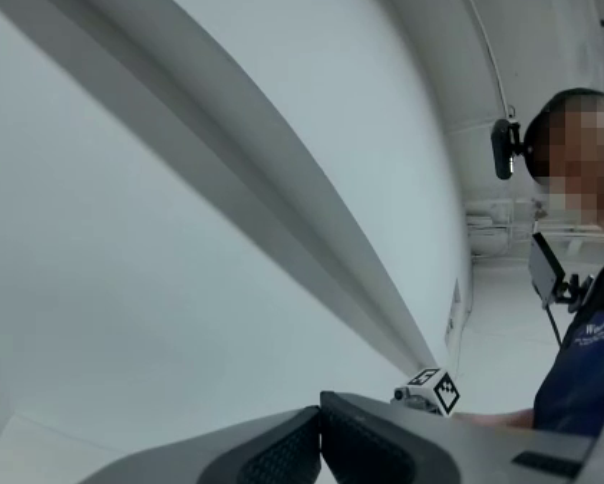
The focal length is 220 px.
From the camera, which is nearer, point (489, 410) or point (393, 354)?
point (393, 354)

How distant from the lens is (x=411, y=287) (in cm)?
77.4

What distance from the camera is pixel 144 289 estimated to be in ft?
1.142

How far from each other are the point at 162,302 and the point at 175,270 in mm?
66

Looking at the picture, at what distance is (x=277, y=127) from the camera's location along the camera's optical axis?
408mm

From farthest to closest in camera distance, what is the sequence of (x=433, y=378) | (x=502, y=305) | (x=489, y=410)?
(x=502, y=305) > (x=489, y=410) > (x=433, y=378)

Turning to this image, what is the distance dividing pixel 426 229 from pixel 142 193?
1.046 metres

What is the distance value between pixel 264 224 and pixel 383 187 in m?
0.374

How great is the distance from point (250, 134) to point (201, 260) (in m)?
0.286

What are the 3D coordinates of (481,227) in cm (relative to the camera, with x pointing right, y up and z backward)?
(192.1, 23.6, -194.6)

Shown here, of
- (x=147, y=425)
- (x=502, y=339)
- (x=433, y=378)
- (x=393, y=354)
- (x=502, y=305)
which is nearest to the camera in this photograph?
(x=433, y=378)

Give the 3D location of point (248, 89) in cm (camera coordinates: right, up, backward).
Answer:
(-9.6, 27.7, -36.2)

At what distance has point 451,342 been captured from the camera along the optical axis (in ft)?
5.242

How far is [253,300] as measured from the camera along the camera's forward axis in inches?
19.62

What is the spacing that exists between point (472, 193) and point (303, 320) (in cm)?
218.6

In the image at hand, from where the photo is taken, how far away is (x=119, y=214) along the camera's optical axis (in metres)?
0.333

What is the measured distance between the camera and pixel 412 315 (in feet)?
2.574

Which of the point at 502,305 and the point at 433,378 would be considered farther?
the point at 502,305

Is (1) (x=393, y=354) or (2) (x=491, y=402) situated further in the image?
(2) (x=491, y=402)

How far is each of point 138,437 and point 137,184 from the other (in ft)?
1.655

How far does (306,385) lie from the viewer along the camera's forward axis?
58.3 cm

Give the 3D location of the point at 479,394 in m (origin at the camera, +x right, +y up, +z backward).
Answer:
(1.737, -1.393, -1.363)

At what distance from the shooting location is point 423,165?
3.149 ft
